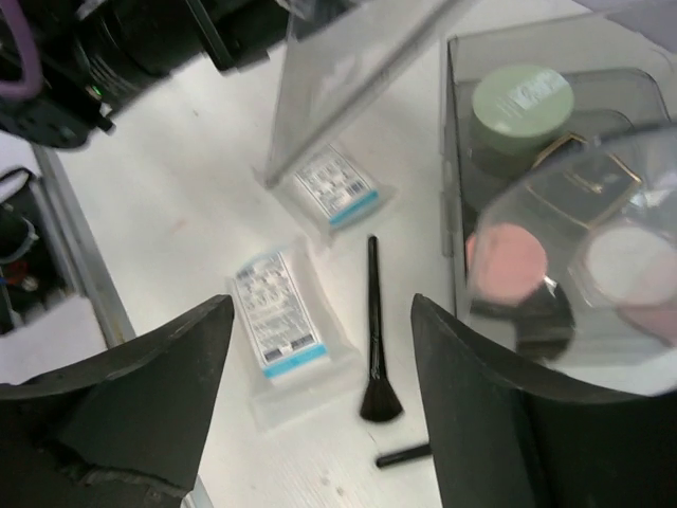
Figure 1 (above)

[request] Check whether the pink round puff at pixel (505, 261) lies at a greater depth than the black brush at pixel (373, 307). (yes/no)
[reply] no
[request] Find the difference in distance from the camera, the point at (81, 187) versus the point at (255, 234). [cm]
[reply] about 9.2 centimeters
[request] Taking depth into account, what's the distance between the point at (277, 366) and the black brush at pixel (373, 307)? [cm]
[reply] about 11.1 centimeters
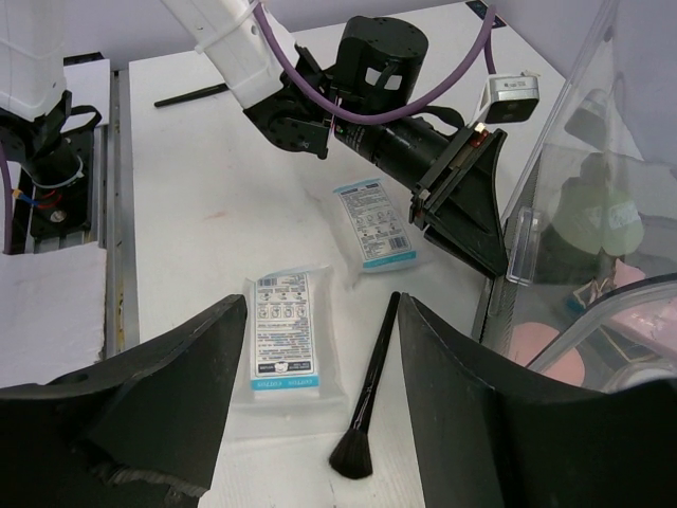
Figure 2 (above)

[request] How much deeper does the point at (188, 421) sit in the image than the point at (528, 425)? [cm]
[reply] about 4.5 centimeters
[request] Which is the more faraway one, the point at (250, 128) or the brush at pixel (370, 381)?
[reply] the point at (250, 128)
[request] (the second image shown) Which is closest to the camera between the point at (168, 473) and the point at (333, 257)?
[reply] the point at (168, 473)
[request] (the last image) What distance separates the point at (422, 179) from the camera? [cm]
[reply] about 32.4 centimeters
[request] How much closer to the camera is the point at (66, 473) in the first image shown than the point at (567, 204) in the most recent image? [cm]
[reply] 28.3 centimeters
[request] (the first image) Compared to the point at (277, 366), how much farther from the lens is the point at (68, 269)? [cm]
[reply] about 14.1 centimeters
